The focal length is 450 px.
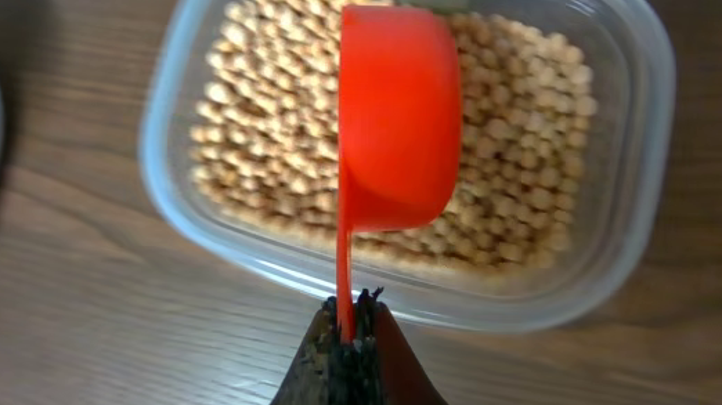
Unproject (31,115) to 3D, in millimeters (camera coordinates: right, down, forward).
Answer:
(-189, -50, 244)

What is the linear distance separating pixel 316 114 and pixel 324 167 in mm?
21

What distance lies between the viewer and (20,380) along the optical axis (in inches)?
9.00

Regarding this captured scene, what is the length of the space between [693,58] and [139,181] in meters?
0.269

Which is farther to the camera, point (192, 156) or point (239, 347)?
point (239, 347)

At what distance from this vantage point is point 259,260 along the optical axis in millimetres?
142

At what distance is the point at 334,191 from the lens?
166mm

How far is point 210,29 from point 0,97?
0.173 meters

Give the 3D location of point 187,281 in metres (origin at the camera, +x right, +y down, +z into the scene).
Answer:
(-0.087, 0.039, 0.221)

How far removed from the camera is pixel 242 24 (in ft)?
0.540

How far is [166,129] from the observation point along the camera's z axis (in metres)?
0.154

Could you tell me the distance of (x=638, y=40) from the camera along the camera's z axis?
0.130 meters

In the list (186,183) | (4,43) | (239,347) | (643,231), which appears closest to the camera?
(643,231)

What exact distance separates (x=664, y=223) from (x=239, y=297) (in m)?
0.191

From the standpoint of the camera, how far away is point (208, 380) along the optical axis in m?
0.215

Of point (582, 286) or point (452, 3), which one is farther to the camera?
point (452, 3)

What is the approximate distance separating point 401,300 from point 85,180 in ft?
0.634

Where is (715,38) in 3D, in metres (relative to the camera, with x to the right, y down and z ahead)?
(0.154, -0.072, 0.198)

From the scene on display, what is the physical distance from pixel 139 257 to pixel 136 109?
3.13 inches

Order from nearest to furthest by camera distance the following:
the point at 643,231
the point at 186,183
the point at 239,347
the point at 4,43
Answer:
the point at 643,231 → the point at 186,183 → the point at 239,347 → the point at 4,43

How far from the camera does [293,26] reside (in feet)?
0.542

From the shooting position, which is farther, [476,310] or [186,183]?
[186,183]

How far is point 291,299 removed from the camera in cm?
21.4
